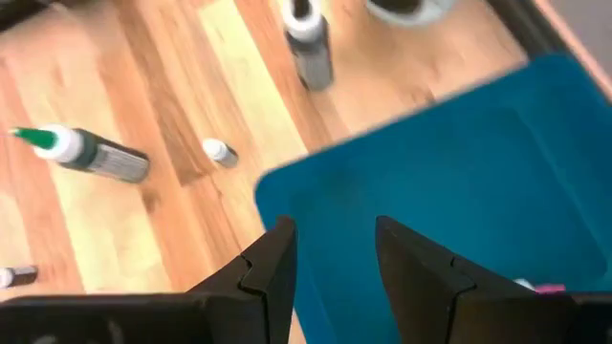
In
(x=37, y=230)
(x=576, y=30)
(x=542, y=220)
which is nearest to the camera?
(x=542, y=220)

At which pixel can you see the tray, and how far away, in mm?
(459, 163), 282 mm

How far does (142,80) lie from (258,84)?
0.447 ft

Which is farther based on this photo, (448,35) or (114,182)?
(114,182)

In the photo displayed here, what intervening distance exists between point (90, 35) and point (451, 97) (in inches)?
15.96

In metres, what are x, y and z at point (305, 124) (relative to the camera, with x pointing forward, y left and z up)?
(0.309, 0.002, 0.049)

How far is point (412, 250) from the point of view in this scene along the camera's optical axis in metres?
0.08

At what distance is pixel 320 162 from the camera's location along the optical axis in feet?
0.84

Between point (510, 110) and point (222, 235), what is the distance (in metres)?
0.29

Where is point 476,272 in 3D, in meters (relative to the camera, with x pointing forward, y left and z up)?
(0.065, -0.036, -0.021)

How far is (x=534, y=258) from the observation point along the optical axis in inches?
10.18

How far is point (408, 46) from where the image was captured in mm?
309

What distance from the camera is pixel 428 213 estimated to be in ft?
0.91

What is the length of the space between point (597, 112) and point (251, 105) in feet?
0.93

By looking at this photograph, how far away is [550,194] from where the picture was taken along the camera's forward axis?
26.6 cm

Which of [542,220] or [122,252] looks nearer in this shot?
[542,220]

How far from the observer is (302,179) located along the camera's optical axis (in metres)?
0.27

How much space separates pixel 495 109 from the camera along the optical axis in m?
0.28
